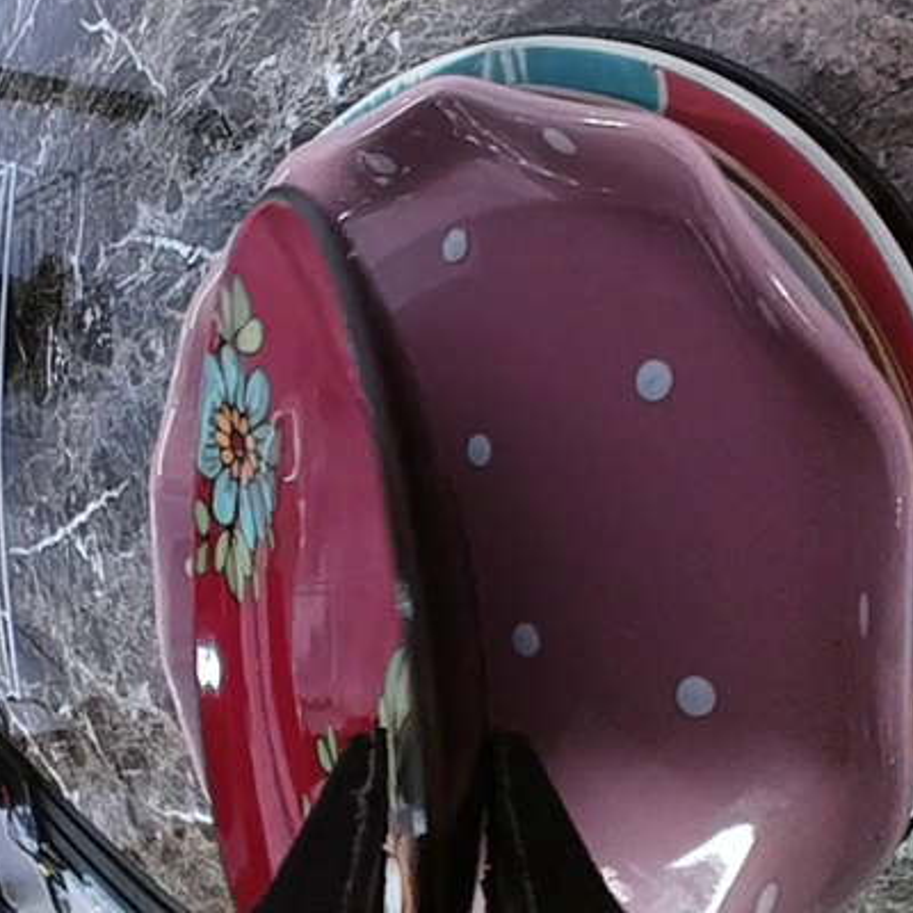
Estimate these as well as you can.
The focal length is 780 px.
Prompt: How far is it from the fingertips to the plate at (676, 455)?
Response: 5.5 cm

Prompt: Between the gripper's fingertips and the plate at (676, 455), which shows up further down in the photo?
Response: the gripper's fingertips

